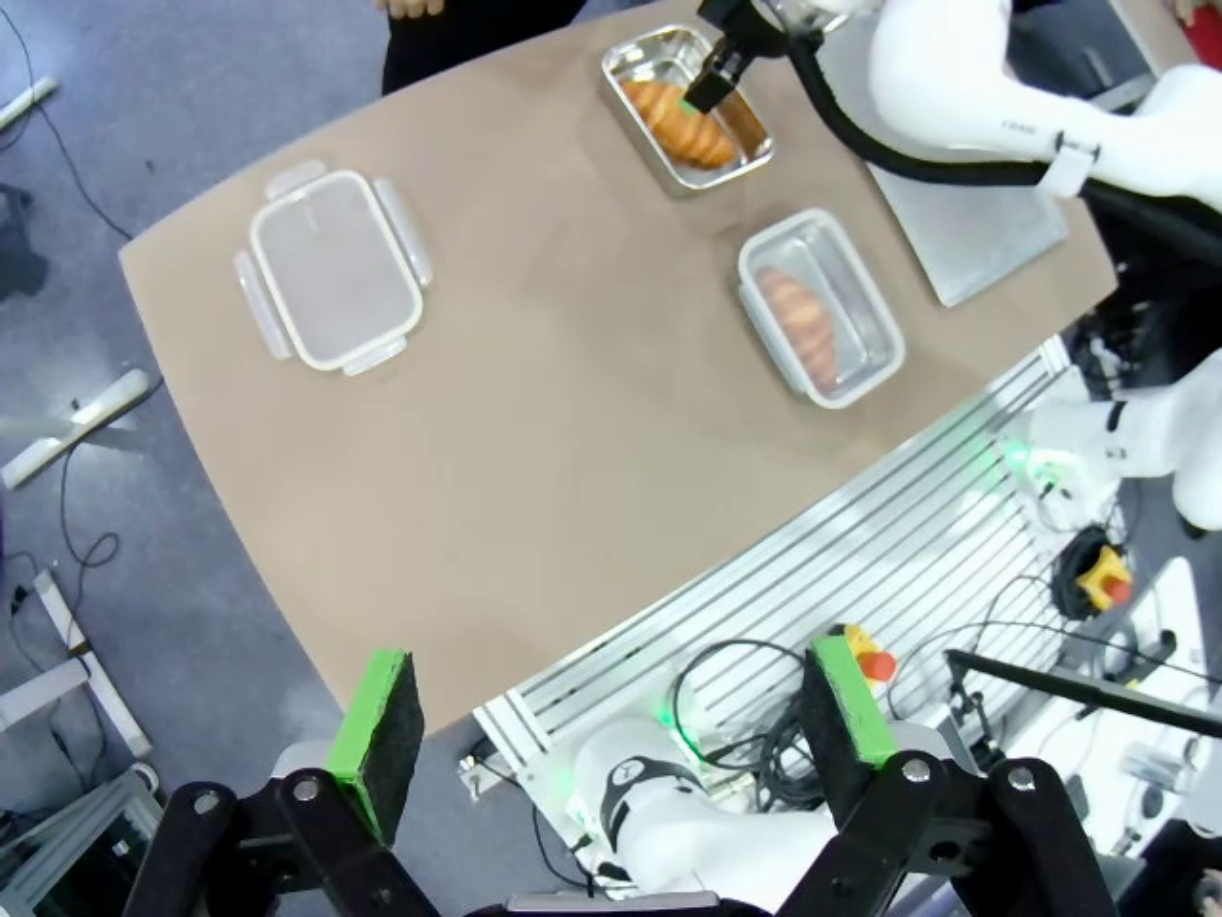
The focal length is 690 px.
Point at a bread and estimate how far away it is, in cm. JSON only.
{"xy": [690, 134], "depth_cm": 65.8}
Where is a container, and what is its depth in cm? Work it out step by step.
Location: (850, 342)
Edge pixels: (768, 227), (867, 393)
Span in the image = √((867 − 768)² + (393 − 227)²) = 193 px
Real span ≈ 19.7 cm
Depth = focal length × real span / span in the image = 690 × 19.7 / 193 = 70.4 cm
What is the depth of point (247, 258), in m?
0.60
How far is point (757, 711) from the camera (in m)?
0.85
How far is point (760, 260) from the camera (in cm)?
71.0
